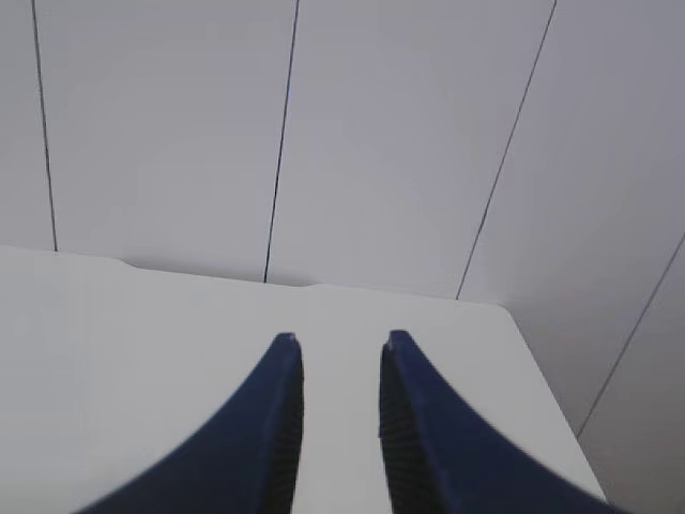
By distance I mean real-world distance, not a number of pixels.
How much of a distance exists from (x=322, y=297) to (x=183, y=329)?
26.7 centimetres

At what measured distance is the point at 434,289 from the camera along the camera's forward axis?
105.5 centimetres

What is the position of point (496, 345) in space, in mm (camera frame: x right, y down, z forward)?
(276, 199, 961)

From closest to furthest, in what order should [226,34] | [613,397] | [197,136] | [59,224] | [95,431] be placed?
[95,431] < [226,34] < [197,136] < [59,224] < [613,397]

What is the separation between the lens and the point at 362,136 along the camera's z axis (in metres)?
0.88

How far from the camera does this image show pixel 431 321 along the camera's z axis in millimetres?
997

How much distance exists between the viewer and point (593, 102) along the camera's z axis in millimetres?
871

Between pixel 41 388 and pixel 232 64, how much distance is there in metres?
0.54

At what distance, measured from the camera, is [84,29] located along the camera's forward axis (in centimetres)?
79.3

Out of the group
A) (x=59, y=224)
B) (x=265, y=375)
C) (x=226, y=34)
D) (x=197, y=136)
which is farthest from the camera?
(x=59, y=224)

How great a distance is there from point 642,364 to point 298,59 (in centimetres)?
98.5

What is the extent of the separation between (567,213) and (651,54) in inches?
11.50

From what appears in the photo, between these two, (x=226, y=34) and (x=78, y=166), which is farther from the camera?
(x=78, y=166)

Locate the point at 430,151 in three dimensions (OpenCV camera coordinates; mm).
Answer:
(148, -146, 903)

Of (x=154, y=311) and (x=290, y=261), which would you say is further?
(x=290, y=261)

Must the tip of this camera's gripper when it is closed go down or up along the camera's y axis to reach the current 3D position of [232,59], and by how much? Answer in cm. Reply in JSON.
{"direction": "up", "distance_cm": 29.8}

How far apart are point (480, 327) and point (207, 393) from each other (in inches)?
20.40

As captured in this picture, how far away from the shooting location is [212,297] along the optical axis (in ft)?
3.16

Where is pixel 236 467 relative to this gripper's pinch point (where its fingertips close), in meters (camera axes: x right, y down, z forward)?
(-0.013, 0.005, -0.052)

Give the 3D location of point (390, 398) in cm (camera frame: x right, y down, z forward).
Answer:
(0.9, 3.2, 10.4)

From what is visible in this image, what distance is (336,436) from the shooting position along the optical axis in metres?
0.73

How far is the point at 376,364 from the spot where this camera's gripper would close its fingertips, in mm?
772

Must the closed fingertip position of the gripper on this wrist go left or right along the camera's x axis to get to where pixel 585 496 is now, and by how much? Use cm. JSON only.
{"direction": "right", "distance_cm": 3.0}

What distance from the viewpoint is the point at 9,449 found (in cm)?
64.2

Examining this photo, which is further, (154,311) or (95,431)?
(154,311)

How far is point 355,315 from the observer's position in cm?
97.9

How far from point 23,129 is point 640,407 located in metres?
1.40
